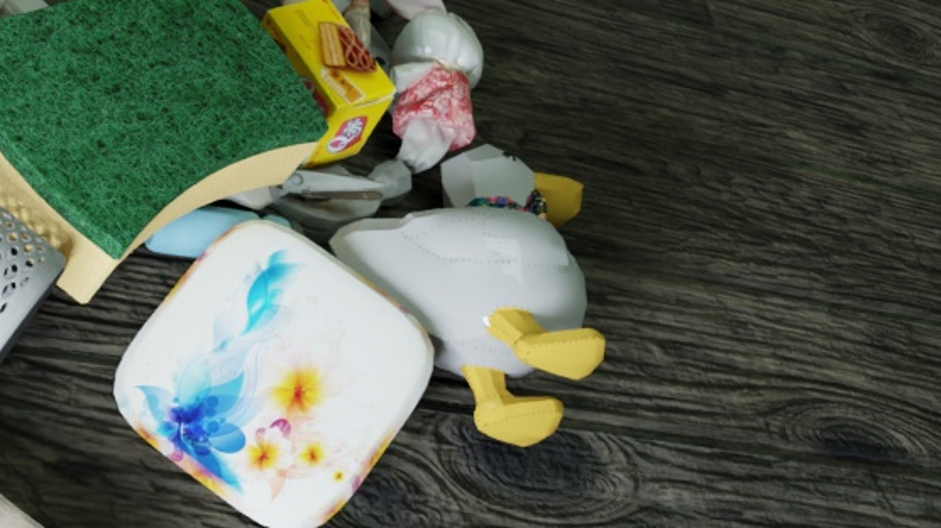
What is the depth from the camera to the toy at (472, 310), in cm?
119.7
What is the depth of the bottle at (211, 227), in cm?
117.8
